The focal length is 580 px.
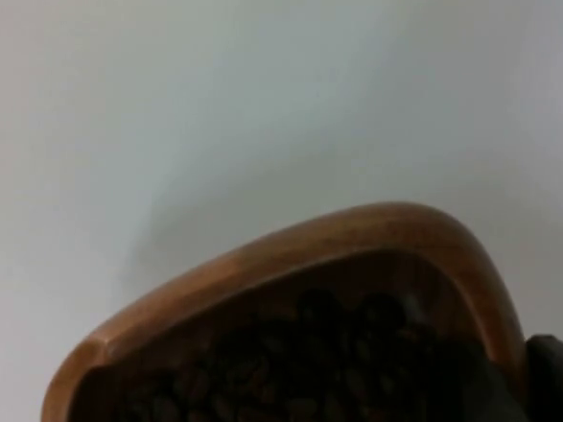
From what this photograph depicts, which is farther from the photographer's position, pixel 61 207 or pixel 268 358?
pixel 61 207

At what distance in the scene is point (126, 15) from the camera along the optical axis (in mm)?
171

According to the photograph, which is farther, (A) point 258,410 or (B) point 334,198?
(B) point 334,198

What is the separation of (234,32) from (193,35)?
0.012 m

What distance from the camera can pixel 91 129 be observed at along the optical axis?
172 millimetres

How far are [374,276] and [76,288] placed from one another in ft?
0.306

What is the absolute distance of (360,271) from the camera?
0.123 meters

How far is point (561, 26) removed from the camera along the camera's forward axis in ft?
0.543

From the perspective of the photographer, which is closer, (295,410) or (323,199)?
(295,410)

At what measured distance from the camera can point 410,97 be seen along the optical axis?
0.549ft

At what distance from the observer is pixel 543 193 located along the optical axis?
0.165 m

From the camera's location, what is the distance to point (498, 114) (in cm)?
16.6

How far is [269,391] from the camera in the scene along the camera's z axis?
0.413 ft

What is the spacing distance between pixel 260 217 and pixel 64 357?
7.0cm

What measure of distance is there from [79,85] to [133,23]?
0.024 meters

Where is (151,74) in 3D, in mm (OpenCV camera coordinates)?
(-38, -40, 171)

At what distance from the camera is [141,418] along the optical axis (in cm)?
12.4

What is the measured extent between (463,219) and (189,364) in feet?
0.287

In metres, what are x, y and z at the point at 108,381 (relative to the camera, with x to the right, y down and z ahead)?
(-0.035, 0.035, 0.119)

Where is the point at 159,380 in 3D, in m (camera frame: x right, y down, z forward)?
(-0.026, 0.036, 0.125)

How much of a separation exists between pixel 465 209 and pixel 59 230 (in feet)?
0.384
